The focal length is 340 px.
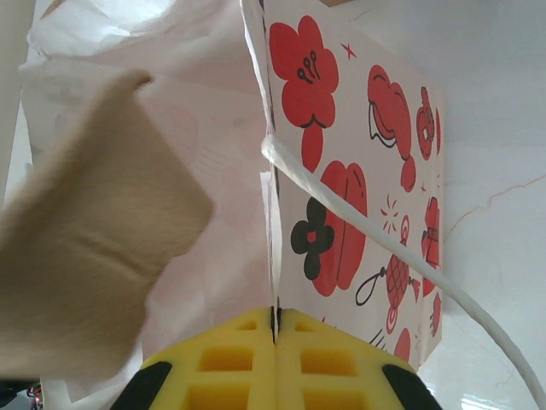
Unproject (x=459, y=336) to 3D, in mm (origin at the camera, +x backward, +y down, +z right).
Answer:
(-313, 123, 177)

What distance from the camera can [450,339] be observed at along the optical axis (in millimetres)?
316

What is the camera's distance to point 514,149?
306 mm

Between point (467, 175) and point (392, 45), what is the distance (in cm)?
16.2

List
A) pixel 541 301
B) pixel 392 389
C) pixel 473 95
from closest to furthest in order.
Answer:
pixel 392 389 < pixel 541 301 < pixel 473 95

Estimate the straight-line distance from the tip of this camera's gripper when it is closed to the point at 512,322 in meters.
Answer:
0.302

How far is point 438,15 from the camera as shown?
34.3cm

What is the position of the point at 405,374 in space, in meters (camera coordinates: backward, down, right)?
(-0.061, 0.031, 0.024)

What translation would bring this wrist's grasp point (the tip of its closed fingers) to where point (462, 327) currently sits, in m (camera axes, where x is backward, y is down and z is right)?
(-0.218, 0.081, 0.179)

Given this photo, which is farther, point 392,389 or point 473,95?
point 473,95

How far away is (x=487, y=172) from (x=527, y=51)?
0.116 metres

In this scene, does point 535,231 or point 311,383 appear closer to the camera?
point 311,383

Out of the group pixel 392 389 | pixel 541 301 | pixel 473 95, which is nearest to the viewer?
pixel 392 389

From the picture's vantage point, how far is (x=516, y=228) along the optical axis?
0.985 ft

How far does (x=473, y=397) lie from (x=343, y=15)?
16.46 inches

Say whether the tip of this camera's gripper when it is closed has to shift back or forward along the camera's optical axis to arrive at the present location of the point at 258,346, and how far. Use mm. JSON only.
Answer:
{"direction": "back", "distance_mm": 24}

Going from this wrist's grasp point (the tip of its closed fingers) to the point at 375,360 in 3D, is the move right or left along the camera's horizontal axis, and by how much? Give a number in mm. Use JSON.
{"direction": "right", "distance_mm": 19}

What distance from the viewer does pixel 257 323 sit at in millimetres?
81

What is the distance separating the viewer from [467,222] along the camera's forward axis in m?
0.317

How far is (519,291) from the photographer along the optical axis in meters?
0.295

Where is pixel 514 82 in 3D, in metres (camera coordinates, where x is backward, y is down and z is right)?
(-0.310, -0.114, 0.227)

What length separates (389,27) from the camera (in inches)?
14.36

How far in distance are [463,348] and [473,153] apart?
0.184 m

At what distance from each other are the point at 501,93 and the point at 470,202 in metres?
0.107

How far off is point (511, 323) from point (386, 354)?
0.307m

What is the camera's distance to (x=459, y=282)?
0.316m

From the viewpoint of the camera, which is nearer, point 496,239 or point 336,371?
point 336,371
